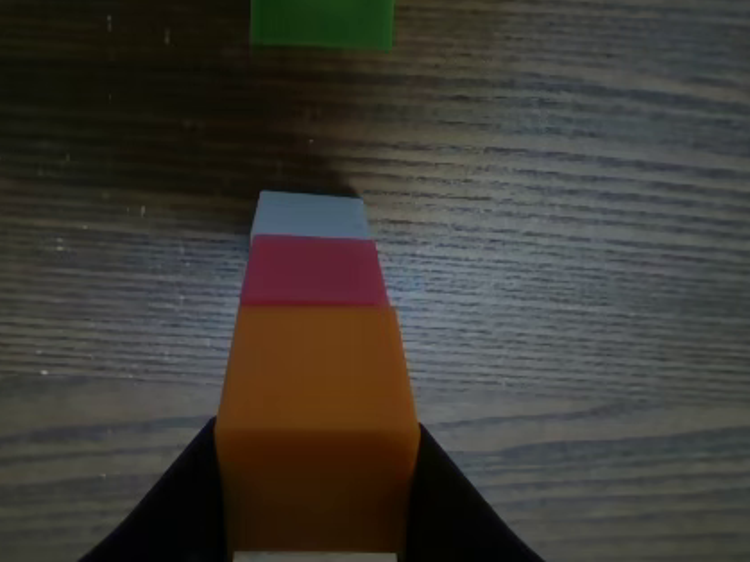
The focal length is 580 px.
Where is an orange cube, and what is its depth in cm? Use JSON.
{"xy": [317, 428], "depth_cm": 7.5}
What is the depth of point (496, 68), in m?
0.133
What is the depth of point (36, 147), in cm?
14.0
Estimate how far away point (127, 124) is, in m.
0.138
